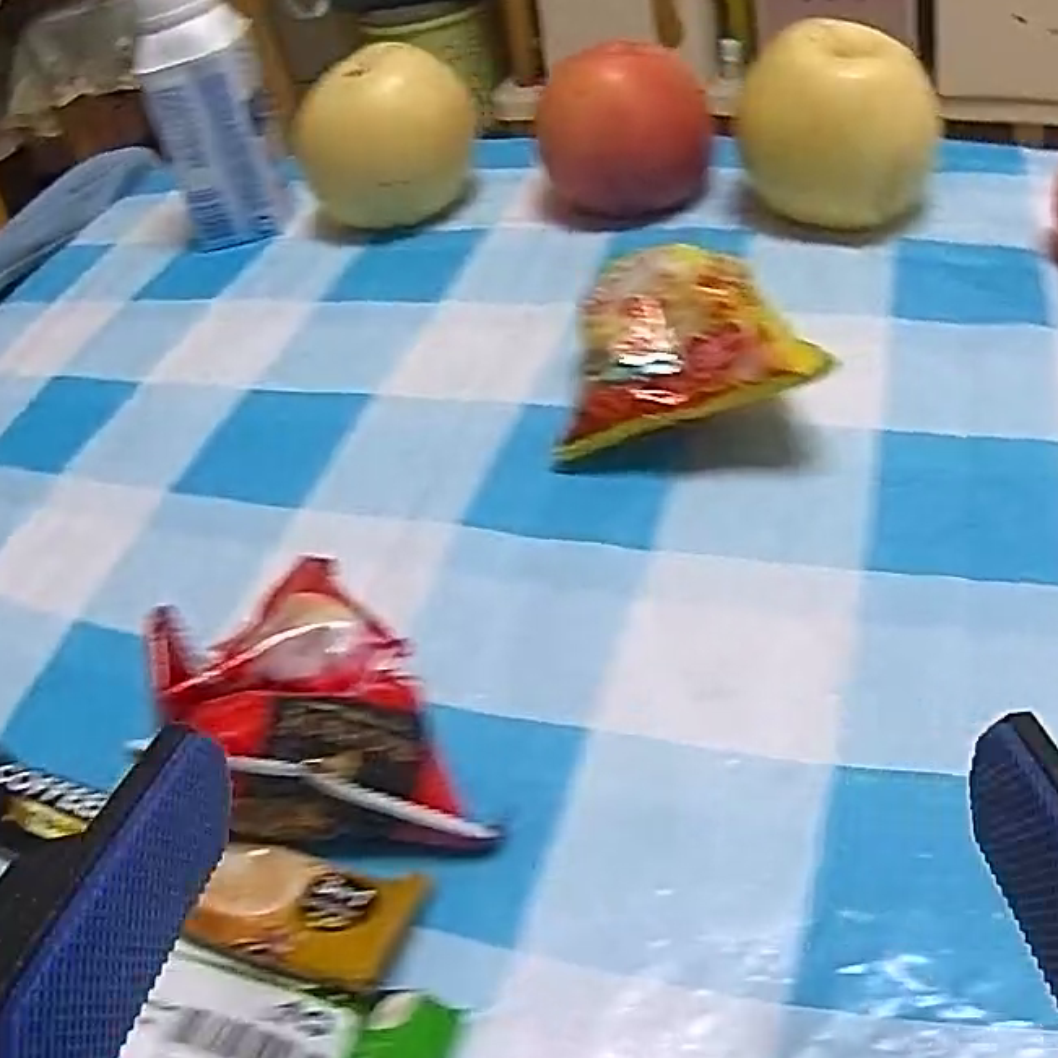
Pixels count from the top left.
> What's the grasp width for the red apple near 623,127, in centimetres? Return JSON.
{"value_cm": 7.1}
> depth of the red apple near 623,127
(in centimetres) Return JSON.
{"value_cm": 37.3}
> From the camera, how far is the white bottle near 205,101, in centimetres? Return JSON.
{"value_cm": 40.1}
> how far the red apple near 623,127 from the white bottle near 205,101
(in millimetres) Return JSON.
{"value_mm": 190}
